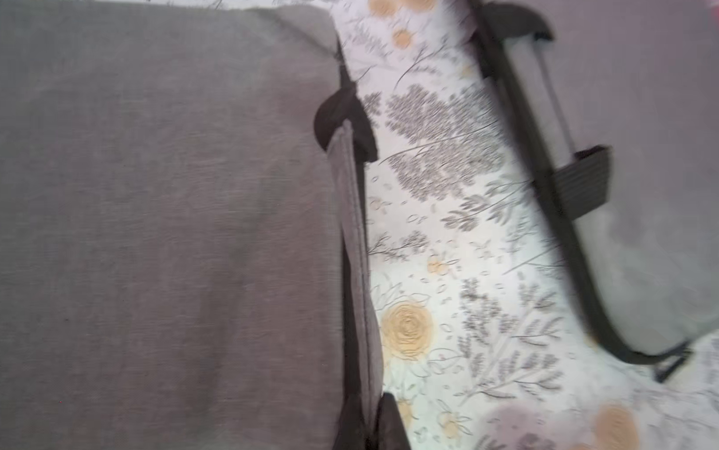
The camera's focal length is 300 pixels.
### how much behind the spot at 490,369 is the spot at 638,37
Options: 5.7 centimeters | 2.8 centimeters | 1.4 centimeters | 0.7 centimeters
5.7 centimeters

### Does the camera see the spot at 476,337 from a shorter distance than the spot at 58,292?
Options: No | Yes
No

### From the camera, how far is the spot at 91,124?
Options: 33.8 centimeters | 15.3 centimeters | 74.2 centimeters | 7.0 centimeters
15.3 centimeters

### Quick one: depth of the spot at 483,389?
Options: 32.5 centimeters | 21.0 centimeters
21.0 centimeters

### Tell me the distance from the viewpoint to the spot at 649,439.
Options: 10.6 centimeters | 5.3 centimeters | 21.3 centimeters
21.3 centimeters

### In three-dimensional space, how far apart are the spot at 490,369 and the spot at 91,124?
Options: 43.3 centimeters | 27.9 centimeters
27.9 centimeters

